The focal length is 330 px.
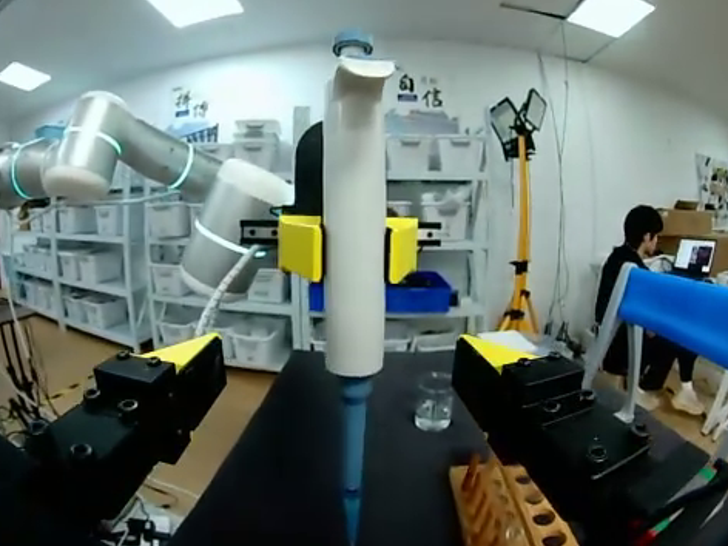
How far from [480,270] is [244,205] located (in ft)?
6.995

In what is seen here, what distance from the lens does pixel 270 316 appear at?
2.316m

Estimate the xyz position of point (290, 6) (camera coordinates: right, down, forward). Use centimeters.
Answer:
(-50.4, -188.9, 171.7)

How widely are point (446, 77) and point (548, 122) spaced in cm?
97.4

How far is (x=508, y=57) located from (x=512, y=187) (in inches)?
46.67

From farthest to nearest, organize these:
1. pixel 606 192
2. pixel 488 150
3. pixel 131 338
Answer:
pixel 606 192
pixel 131 338
pixel 488 150

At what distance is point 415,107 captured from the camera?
2.282 m

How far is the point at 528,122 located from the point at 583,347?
188.5 centimetres

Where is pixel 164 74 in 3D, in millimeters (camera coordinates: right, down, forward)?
(-1950, -1873, 2294)

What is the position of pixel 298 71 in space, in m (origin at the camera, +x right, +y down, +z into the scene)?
(-0.526, -1.640, 2.266)

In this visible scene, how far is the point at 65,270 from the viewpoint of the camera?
6.910ft

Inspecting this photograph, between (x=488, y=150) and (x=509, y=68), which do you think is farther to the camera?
(x=509, y=68)

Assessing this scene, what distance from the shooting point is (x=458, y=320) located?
243.6 cm

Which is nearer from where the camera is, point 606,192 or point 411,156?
point 411,156

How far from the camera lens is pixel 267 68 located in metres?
2.268

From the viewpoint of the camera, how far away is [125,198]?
1.909m

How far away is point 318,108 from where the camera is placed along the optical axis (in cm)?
230.8

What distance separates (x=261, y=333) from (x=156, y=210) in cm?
111.9

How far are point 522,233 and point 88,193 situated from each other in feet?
6.611

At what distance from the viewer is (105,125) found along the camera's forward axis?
362 millimetres

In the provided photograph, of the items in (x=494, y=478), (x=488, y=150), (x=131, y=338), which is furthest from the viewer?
(x=131, y=338)

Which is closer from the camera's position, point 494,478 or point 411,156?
point 494,478

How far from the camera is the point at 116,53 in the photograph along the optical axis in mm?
1819
